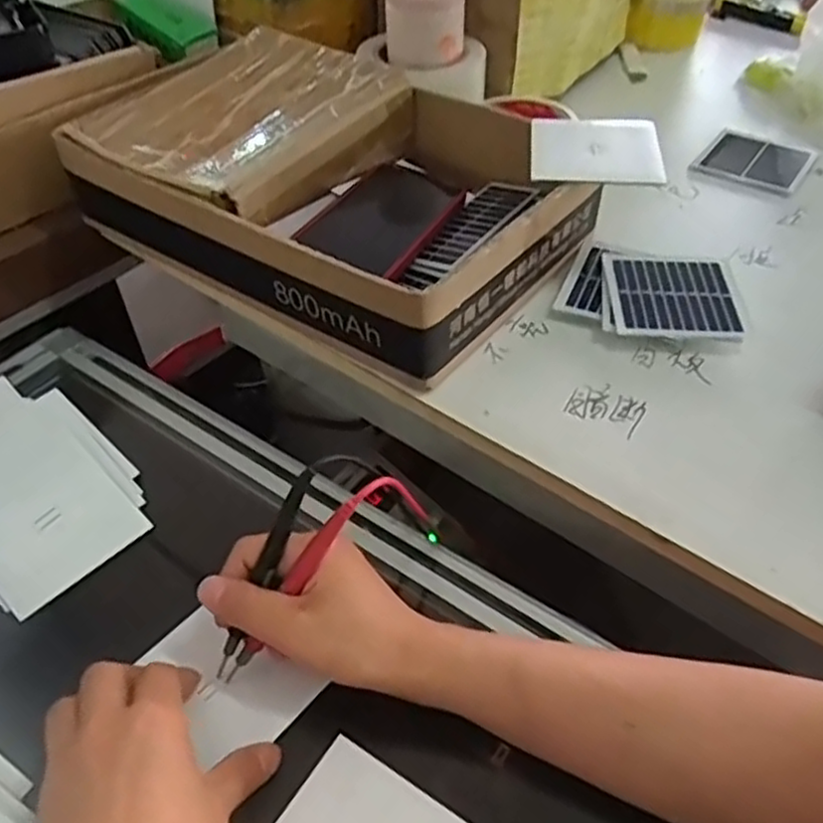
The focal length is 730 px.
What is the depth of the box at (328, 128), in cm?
56.2
